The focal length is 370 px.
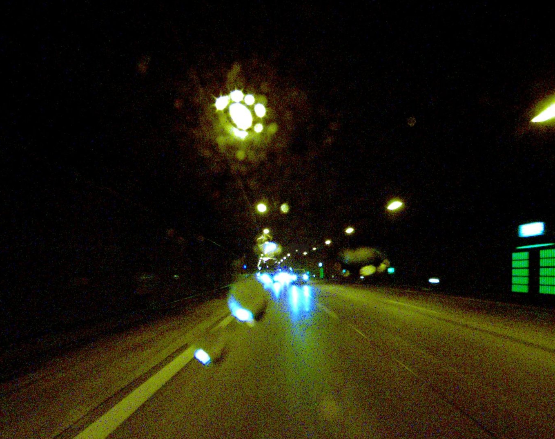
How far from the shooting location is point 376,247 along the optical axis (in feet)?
130

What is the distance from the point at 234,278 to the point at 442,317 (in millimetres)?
39202

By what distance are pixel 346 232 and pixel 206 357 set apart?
88.0 ft

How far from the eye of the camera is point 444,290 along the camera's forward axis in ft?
75.0

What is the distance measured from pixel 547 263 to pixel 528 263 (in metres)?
1.26

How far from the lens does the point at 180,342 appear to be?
892 cm

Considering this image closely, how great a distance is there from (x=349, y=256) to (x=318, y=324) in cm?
4269

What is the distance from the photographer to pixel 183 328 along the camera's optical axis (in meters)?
11.3

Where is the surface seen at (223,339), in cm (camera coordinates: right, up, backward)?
(-141, -306, -927)

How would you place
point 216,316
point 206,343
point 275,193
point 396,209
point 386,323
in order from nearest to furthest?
point 206,343 < point 386,323 < point 216,316 < point 275,193 < point 396,209

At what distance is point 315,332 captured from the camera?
31.9ft

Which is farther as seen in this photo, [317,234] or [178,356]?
[317,234]

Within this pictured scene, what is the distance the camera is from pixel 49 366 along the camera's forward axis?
6.98m

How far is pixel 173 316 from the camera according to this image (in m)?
15.0

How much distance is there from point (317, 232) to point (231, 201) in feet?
51.6

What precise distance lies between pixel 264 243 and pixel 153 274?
30.6 meters

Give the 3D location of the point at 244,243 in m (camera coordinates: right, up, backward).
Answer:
(-4.04, -2.97, -45.97)

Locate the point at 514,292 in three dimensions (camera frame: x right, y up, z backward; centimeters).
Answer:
(1067, -322, -1623)

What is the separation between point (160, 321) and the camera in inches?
527

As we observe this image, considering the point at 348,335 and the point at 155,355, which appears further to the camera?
the point at 348,335

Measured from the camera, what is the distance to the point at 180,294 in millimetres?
20275

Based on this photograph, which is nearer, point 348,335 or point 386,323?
point 348,335

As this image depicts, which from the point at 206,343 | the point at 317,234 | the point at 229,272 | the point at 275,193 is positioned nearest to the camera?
the point at 206,343
